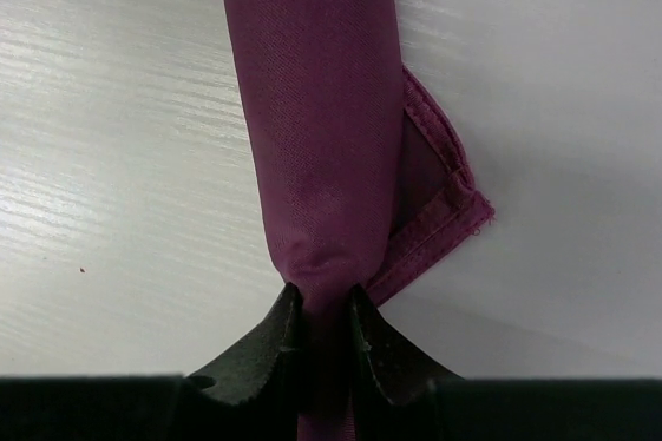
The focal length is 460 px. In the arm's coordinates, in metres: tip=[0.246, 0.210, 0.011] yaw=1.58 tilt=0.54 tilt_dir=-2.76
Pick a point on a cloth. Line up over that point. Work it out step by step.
Cloth: pixel (368, 192)
Where the gripper would land: (324, 298)
Offset right in the image ≈ 0.015 m
Offset up in the image ≈ 0.041 m
Image right, in the arm's axes = (cos(yaw), sin(yaw)) = (cos(1.58), sin(1.58)) = (-0.009, 1.000)
Image up, in the arm's axes = (-sin(yaw), cos(yaw)) = (-1.000, -0.009)
Move = offset right * image right + offset up * image up = 0.015 * (-0.009, 1.000) + 0.041 * (-1.000, -0.009) = (-0.041, 0.015) m
New position = tip + move = (0.246, 0.210) + (-0.041, 0.015) = (0.205, 0.225) m
Length of the move = sqrt((-0.041)^2 + 0.015^2) = 0.044 m
Lined up before moving (within 0.02 m)? 0.044 >= 0.02, so no
